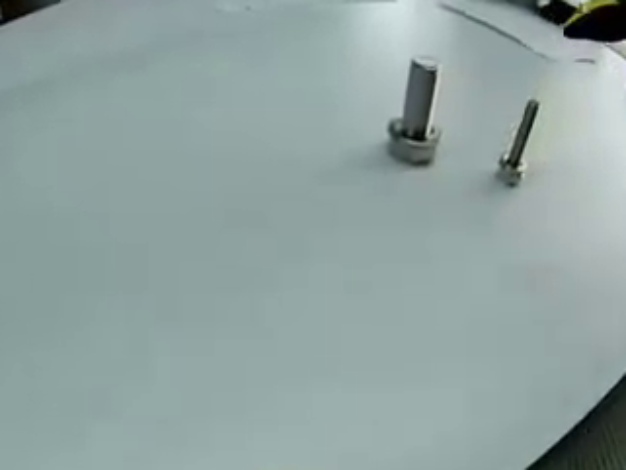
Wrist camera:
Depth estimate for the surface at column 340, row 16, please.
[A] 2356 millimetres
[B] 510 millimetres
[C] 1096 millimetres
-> B
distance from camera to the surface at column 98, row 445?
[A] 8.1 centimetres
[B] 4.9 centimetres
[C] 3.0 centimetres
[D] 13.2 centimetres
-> D
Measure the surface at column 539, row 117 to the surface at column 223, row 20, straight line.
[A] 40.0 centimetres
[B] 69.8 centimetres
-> A
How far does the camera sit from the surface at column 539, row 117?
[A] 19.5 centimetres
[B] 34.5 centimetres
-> B
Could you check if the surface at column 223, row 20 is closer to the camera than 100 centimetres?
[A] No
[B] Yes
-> B
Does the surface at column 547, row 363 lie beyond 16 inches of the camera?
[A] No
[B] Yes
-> A
